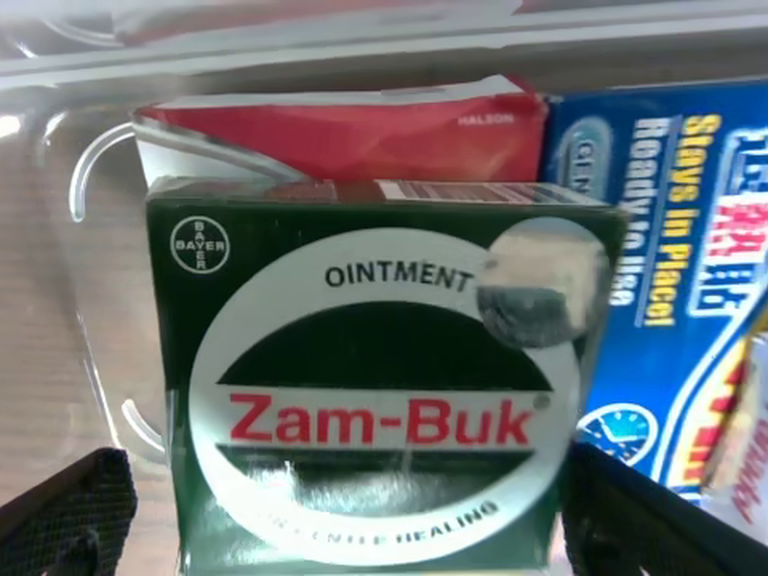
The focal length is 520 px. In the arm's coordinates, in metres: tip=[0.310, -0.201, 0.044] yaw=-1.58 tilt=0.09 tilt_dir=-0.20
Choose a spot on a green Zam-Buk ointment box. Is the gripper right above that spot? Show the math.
Green Zam-Buk ointment box: at (376, 399)
Where the gripper would land: (327, 473)
Error right in the picture ≈ 0.007 m
Error up in the picture ≈ 0.023 m
Picture right, in the arm's axes = (cos(yaw), sin(yaw)) = (cos(-1.58), sin(-1.58)) = (-0.009, -1.000)
Picture up, in the arm's axes = (-sin(yaw), cos(yaw)) = (1.000, -0.009)
Move = error right * picture right + error up * picture up = 0.007 * (-0.009, -1.000) + 0.023 * (1.000, -0.009) = (0.023, -0.007) m
New position = tip + move = (0.310, -0.201) + (0.023, -0.007) = (0.333, -0.208) m
Distance to move = sqrt(0.023^2 + (-0.007)^2) = 0.024 m
Lined up (within 0.02 m)? 0.024 >= 0.02, so no
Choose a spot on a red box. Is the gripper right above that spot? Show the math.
Red box: at (346, 130)
Where the gripper would land: (327, 473)
Error right in the picture ≈ 0.002 m
Error up in the picture ≈ 0.059 m
Picture right, in the arm's axes = (cos(yaw), sin(yaw)) = (cos(-1.58), sin(-1.58)) = (-0.009, -1.000)
Picture up, in the arm's axes = (-sin(yaw), cos(yaw)) = (1.000, -0.009)
Move = error right * picture right + error up * picture up = 0.002 * (-0.009, -1.000) + 0.059 * (1.000, -0.009) = (0.059, -0.003) m
New position = tip + move = (0.310, -0.201) + (0.059, -0.003) = (0.369, -0.204) m
Distance to move = sqrt(0.059^2 + (-0.003)^2) = 0.059 m
Lined up (within 0.02 m)? 0.059 >= 0.02, so no
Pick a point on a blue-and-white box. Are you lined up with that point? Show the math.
Blue-and-white box: at (690, 208)
Where the gripper would land: (327, 473)
Error right in the picture ≈ 0.070 m
Error up in the picture ≈ 0.046 m
Picture right, in the arm's axes = (cos(yaw), sin(yaw)) = (cos(-1.58), sin(-1.58)) = (-0.009, -1.000)
Picture up, in the arm's axes = (-sin(yaw), cos(yaw)) = (1.000, -0.009)
Move = error right * picture right + error up * picture up = 0.070 * (-0.009, -1.000) + 0.046 * (1.000, -0.009) = (0.045, -0.070) m
New position = tip + move = (0.310, -0.201) + (0.045, -0.070) = (0.355, -0.271) m
Distance to move = sqrt(0.045^2 + (-0.070)^2) = 0.083 m
Lined up (within 0.02 m)? 0.083 >= 0.02, so no
